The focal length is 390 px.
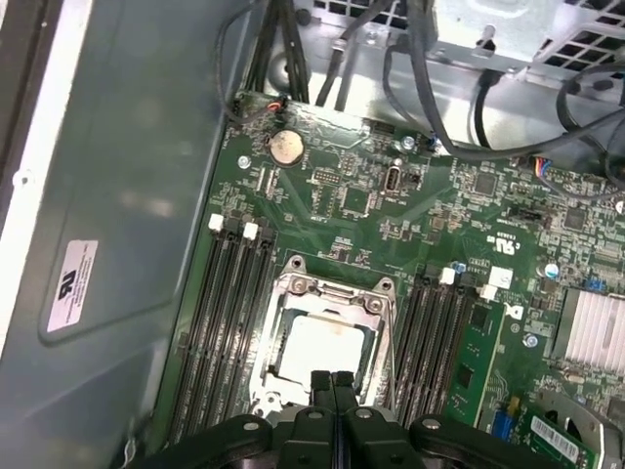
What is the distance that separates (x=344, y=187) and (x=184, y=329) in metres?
0.131

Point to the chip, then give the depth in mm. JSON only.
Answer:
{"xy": [322, 347], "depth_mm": 227}

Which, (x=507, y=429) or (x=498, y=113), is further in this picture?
(x=498, y=113)

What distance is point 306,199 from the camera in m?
0.237

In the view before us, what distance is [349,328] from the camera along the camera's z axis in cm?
22.7

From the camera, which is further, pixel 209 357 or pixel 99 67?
pixel 209 357

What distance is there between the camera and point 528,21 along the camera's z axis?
15.5 cm

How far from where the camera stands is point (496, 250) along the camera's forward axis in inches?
9.22

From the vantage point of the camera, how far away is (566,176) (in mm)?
234

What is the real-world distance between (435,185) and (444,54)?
0.286 feet

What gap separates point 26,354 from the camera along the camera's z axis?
0.374 ft

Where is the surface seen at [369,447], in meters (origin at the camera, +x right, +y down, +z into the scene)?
(0.014, 0.050, 0.092)

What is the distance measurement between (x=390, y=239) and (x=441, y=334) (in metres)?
0.064

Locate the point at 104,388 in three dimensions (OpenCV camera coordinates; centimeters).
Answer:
(-9.2, 6.7, 17.3)

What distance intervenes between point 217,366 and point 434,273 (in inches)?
5.47

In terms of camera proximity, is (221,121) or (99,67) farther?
(221,121)

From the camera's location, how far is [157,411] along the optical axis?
0.235m

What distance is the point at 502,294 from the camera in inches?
9.19

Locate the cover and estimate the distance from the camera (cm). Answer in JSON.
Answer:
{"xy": [281, 322], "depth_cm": 23.1}
